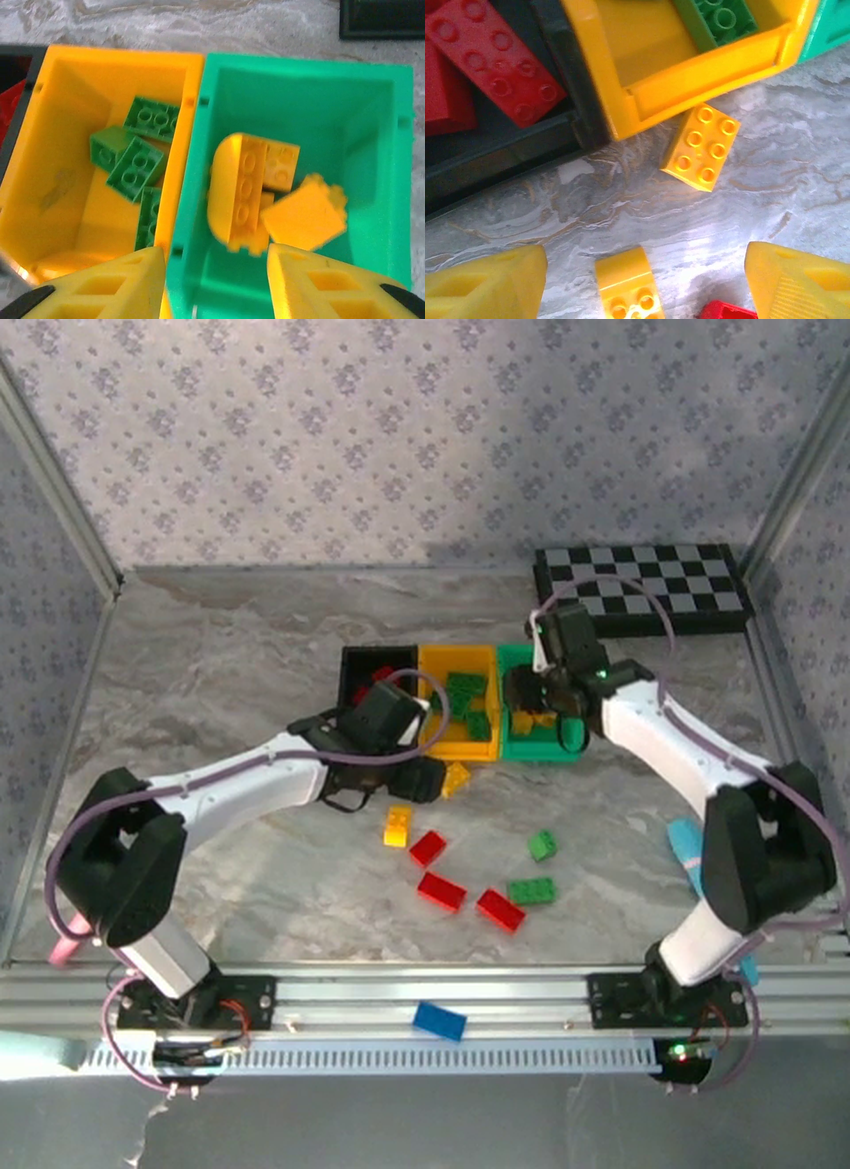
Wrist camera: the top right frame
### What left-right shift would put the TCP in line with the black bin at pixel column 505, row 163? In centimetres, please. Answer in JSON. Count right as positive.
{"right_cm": -6.6}

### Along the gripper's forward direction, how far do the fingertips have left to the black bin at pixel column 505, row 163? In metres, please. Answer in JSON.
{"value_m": 0.041}

